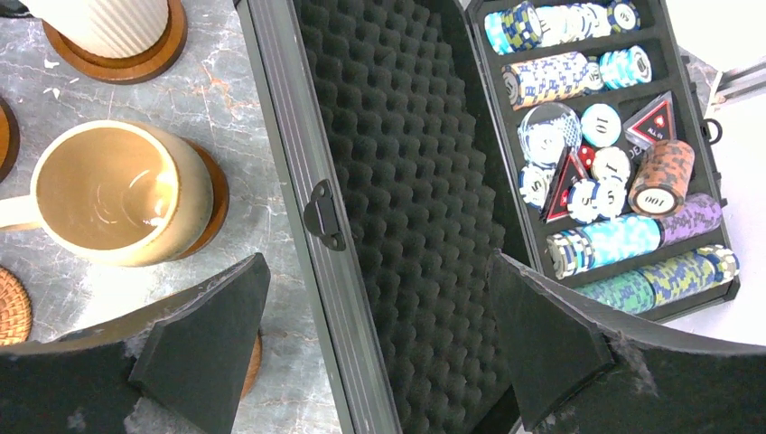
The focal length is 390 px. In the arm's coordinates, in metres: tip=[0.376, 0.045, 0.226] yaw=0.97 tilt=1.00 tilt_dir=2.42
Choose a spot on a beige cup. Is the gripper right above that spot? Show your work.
Beige cup: pixel (112, 193)
Spot straight below the gripper: (364, 261)
Offset right in the picture ≈ -0.172 m
Offset up in the picture ≈ 0.048 m
Picture right, in the arm's axes = (cos(yaw), sin(yaw)) = (cos(0.97), sin(0.97)) = (0.565, 0.825)
Picture up, in the arm's axes = (-sin(yaw), cos(yaw)) = (-0.825, 0.565)
Move = offset right × picture right + offset up × picture up = -0.172 × (0.565, 0.825) + 0.048 × (-0.825, 0.565) = (-0.137, -0.115) m
Goal = tip + move = (0.376, 0.045) + (-0.137, -0.115) = (0.239, -0.070) m
Length of the move = √((-0.137)² + (-0.115)²) = 0.179 m
Lined up (within 0.02 m)? 0.179 ≥ 0.02, so no
